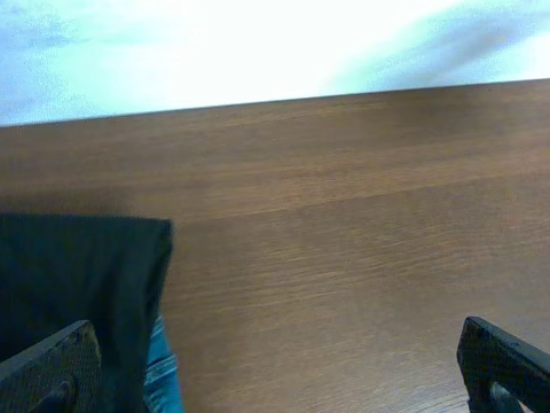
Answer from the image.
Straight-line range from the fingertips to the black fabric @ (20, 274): 307 mm.
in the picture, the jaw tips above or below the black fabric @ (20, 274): Below.
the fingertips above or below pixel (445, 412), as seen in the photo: Above.
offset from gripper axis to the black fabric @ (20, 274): 219 mm to the left and 115 mm down.
